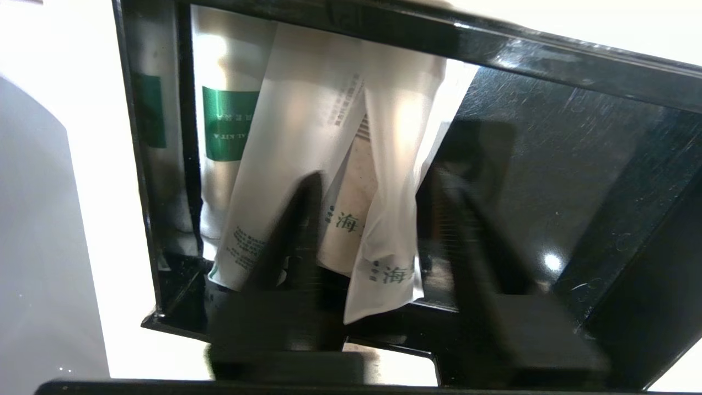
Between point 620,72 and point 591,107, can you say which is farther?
point 591,107

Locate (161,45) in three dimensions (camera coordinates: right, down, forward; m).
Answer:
(-0.061, -0.049, 0.117)

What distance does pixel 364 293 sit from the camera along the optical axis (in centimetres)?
14.0

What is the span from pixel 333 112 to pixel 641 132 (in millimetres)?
112

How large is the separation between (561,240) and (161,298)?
0.173 metres

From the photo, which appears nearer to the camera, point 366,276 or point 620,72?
point 620,72

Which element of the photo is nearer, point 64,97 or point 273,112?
point 273,112

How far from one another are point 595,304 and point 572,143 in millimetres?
88

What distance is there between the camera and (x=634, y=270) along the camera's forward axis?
6.11 inches

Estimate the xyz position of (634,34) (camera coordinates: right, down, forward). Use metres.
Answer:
(0.060, -0.034, 0.075)

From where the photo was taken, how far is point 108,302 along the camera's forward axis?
0.221m

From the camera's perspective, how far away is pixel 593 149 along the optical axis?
135 mm

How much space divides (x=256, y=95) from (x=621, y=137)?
0.135 metres

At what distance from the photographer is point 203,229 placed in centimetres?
16.4

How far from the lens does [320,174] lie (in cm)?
13.7

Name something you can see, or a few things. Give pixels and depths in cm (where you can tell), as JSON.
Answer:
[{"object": "green band", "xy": [228, 119]}, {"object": "drawer", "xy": [550, 181], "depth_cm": 14.4}]

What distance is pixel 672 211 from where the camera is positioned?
14.3cm

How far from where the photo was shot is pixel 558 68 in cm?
8.0
